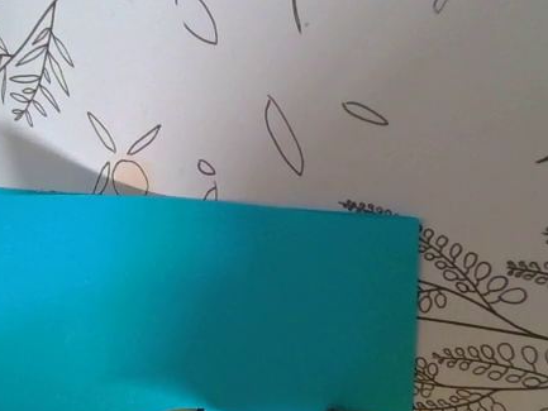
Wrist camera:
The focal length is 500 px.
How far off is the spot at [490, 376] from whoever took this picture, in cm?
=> 7.3 cm.
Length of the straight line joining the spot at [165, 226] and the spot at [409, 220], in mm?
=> 46 mm.
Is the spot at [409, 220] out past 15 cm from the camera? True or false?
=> False.
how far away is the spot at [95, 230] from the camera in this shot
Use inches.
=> 4.0 in.
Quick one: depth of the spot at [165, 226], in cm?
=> 9.4 cm.
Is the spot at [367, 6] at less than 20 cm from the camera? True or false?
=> True.
